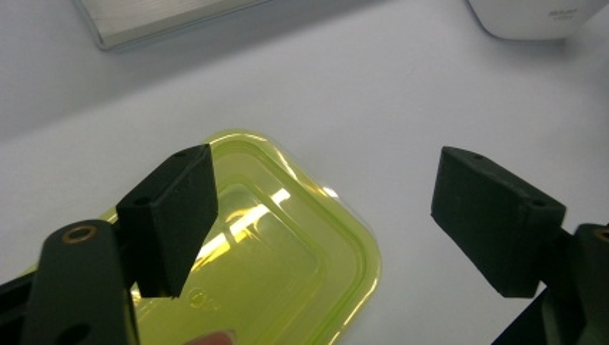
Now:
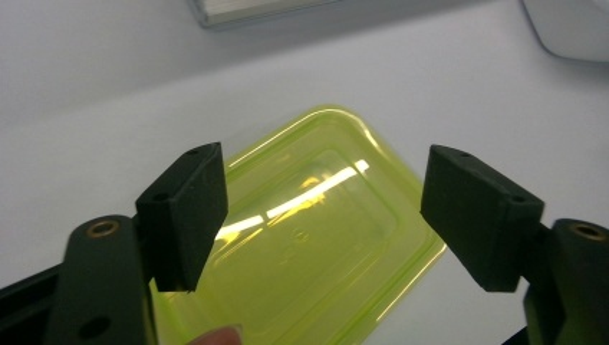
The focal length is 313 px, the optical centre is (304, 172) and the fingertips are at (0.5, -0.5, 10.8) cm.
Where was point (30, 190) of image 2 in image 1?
out of view
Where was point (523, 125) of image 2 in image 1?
[471, 120]
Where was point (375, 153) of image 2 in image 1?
[292, 181]
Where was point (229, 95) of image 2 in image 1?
[131, 127]
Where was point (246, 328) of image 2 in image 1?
out of view
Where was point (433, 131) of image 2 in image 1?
[370, 144]
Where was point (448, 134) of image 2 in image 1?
[389, 144]
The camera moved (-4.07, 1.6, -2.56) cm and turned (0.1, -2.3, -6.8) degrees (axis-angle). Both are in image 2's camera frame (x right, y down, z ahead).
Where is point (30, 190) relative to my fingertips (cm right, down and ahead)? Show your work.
Same point in image 1: out of view, so can't triangulate
Depth by eye ≈ 19.0 cm
Right of the camera ≈ -16.8 cm
Down from the camera ≈ 1.1 cm
From the fingertips = (right, down, depth) − fingertips = (-16.8, 1.1, 19.0) − (0.5, -0.5, 10.8) = (-17.3, 1.6, 8.2) cm
If I closed now, would that point be between the fingertips? no
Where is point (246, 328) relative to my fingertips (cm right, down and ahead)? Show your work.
Same point in image 1: out of view, so can't triangulate
Depth by eye ≈ 18.0 cm
Right of the camera = (x − centre x) × depth ÷ focal length = (246 − 304) × 18.0 ÷ 313 = -3.3 cm
Down from the camera = (y − centre y) × depth ÷ focal length = (328 − 172) × 18.0 ÷ 313 = 9.0 cm
From the fingertips = (right, down, depth) − fingertips = (-3.3, 9.0, 18.0) − (0.5, -0.5, 10.8) = (-3.8, 9.5, 7.2) cm
If I closed now, would that point be between the fingertips? no
